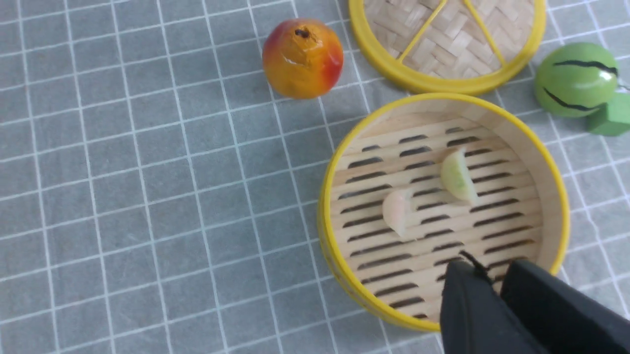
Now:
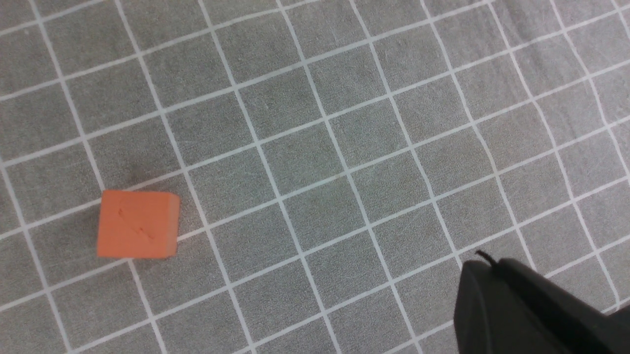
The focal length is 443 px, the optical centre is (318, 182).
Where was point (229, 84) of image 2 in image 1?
out of view
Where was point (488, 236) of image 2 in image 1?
out of view
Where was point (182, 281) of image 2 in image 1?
out of view
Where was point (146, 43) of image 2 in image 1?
out of view
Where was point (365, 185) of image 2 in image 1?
out of view
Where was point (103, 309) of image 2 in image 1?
out of view
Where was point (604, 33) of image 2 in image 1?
out of view
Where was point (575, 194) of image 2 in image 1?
out of view
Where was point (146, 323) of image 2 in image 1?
out of view
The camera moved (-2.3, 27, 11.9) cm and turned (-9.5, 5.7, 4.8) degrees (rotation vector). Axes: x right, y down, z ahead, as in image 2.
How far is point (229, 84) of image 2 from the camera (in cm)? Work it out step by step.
Same point in image 1: out of view, so can't triangulate
Depth by eye ≈ 28.7 cm
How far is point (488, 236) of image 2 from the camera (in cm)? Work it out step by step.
Same point in image 1: out of view, so can't triangulate
Depth by eye ≈ 30.0 cm
